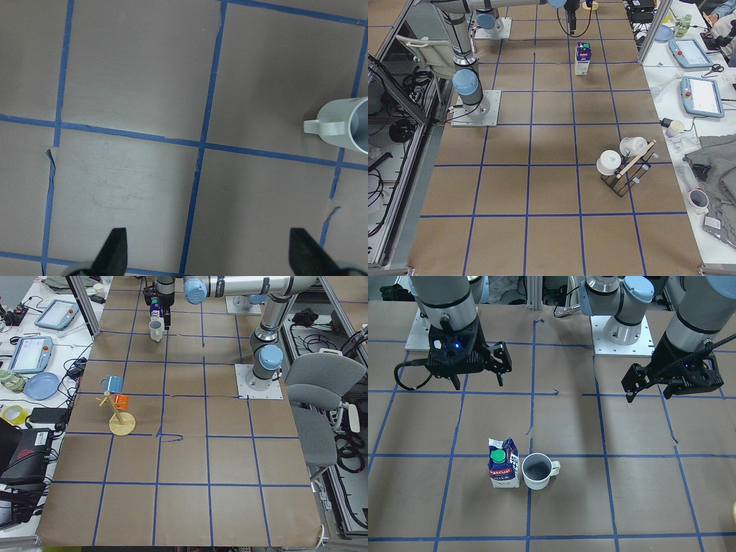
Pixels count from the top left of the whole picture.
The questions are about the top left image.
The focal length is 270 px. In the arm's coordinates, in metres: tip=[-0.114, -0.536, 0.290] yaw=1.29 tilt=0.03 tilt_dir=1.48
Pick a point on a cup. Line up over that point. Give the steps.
Cup: pixel (345, 123)
Where the gripper would land: (187, 155)
Error right in the picture ~ 0.213 m
Error up in the picture ~ 0.056 m
Picture right, in the arm's axes = (cos(yaw), sin(yaw)) = (cos(1.29), sin(1.29)) = (0.277, 0.961)
Picture up, in the arm's axes = (-sin(yaw), cos(yaw)) = (-0.961, 0.277)
Move = error right * picture right + error up * picture up = 0.213 * (0.277, 0.961) + 0.056 * (-0.961, 0.277) = (0.005, 0.220) m
New position = tip + move = (-0.114, -0.536) + (0.005, 0.220) = (-0.109, -0.316) m
Length of the move = sqrt(0.005**2 + 0.220**2) = 0.220 m
Lined up before the move (within 0.02 m)? 0.220 >= 0.02, so no
